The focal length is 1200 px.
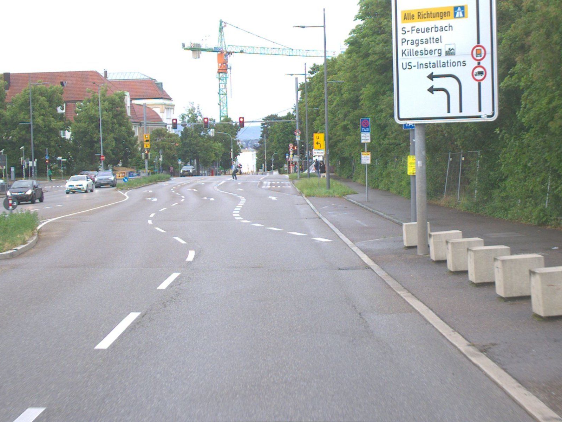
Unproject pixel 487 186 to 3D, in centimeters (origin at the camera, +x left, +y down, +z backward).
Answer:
(-689, -80, -4020)

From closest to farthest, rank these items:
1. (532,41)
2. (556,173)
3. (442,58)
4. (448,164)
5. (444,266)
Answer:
(444,266) → (442,58) → (532,41) → (556,173) → (448,164)

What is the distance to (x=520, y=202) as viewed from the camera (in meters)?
34.0

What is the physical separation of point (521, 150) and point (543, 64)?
23.8ft

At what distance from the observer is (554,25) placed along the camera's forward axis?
23.3 m

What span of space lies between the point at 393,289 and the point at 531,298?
8.69 feet

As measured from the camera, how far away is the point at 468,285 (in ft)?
51.9

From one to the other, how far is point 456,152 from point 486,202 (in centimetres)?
925

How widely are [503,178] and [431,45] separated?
1571 centimetres

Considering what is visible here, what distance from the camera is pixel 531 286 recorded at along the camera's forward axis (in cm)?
1397

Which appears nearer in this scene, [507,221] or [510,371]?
[510,371]

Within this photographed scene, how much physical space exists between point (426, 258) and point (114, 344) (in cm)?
1068

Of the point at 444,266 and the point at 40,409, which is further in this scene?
the point at 444,266

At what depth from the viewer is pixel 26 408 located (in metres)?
7.90

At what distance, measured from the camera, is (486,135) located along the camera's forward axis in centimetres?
3723

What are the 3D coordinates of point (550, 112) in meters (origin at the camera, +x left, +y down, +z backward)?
(-6.10, -2.21, -27.26)

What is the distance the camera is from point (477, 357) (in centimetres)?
1024

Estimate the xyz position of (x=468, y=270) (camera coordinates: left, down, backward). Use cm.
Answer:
(-281, 88, -1807)

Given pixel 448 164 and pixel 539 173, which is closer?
pixel 539 173

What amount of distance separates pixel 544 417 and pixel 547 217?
22.2m

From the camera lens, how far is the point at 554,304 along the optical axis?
12.0 metres

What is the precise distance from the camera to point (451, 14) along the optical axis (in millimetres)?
21345

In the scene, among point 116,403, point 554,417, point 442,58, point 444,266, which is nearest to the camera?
point 554,417
